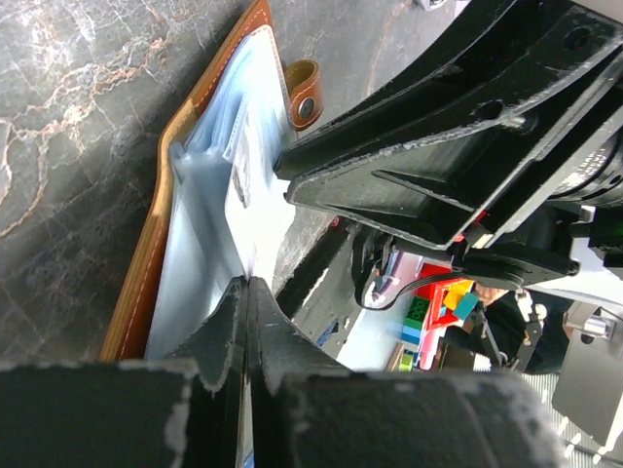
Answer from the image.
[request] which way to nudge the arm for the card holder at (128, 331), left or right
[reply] Going by the photo, left.
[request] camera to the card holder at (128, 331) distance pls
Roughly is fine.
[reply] It's roughly 0.12 metres from the lens.
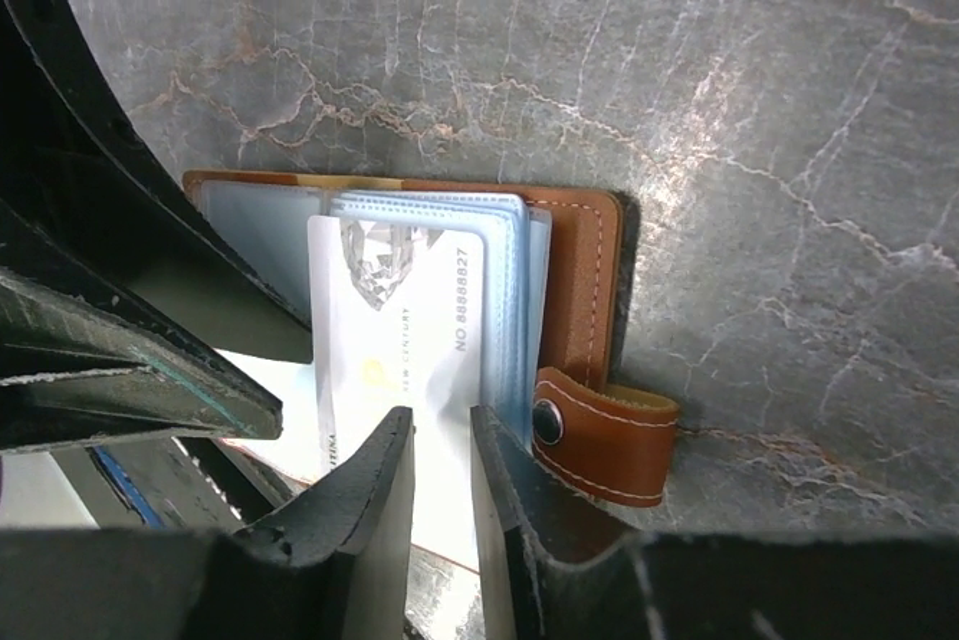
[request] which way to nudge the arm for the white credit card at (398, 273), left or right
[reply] Going by the photo, left.
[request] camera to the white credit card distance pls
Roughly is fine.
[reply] It's roughly 0.15 metres from the lens.
